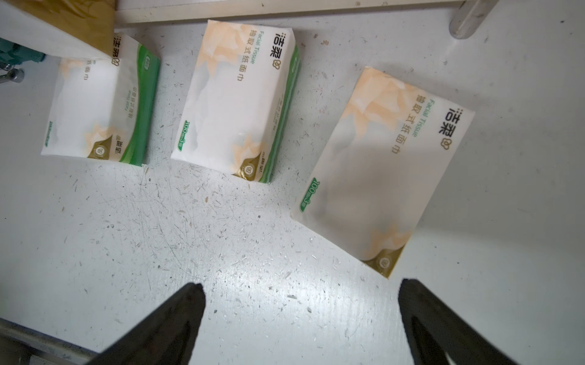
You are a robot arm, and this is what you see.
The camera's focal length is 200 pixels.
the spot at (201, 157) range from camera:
19cm
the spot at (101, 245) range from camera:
27cm
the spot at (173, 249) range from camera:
25cm
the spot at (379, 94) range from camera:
16cm
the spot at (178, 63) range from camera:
27cm
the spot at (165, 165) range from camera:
26cm
